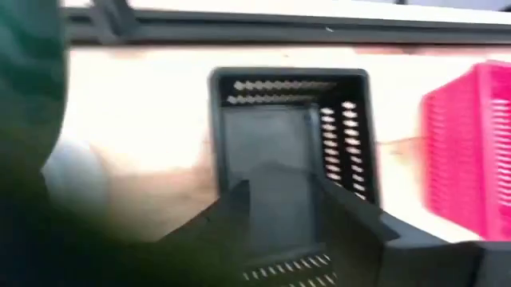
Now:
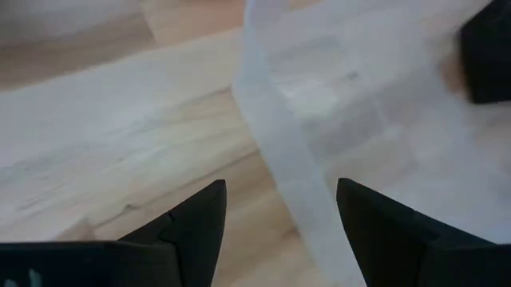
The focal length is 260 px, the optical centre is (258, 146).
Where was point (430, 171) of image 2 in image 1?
out of view
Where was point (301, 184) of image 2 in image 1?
out of view
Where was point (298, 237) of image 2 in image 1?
out of view
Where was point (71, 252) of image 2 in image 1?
on the gripper
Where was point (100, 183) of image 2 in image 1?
out of view
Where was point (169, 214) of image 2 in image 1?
on the gripper
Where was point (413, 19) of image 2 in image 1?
out of view
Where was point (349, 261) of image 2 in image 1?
out of view
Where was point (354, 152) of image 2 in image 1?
out of view
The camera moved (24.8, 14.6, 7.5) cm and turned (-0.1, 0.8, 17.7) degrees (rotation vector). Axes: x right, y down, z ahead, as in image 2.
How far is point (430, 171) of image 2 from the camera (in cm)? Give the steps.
Same point in image 1: out of view, so can't triangulate
Depth by eye ≈ 25.0 cm
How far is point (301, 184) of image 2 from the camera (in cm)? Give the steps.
Same point in image 1: out of view, so can't triangulate
Depth by eye ≈ 20.9 cm
